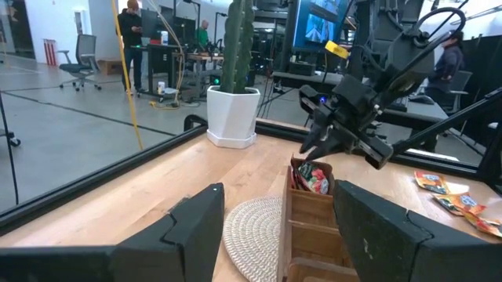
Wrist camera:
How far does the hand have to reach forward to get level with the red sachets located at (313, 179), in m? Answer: 0.251
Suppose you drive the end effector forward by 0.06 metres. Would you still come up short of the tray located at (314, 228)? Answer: Yep.
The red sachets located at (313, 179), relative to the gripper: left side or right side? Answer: right
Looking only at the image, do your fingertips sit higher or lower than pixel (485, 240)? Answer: Higher.
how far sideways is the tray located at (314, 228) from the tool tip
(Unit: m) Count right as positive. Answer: +0.058
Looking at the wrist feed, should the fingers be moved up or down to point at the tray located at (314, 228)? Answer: down
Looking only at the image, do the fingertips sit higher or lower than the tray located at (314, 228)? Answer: Higher.
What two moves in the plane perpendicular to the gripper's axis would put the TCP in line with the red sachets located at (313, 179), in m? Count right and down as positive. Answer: +0.081, +0.130
